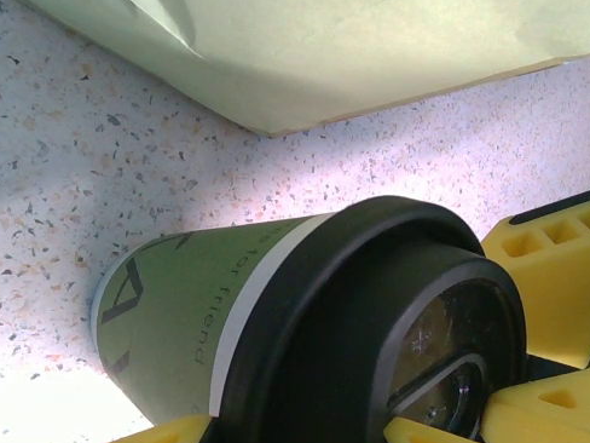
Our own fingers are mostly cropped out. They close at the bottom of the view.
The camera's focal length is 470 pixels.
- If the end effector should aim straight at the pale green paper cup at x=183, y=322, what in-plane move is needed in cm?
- 2.6 cm to the left / 1.0 cm up.
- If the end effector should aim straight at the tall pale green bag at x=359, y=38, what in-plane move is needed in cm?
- 1.6 cm to the right / 7.0 cm up.
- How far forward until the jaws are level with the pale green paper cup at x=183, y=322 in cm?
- 2.5 cm.
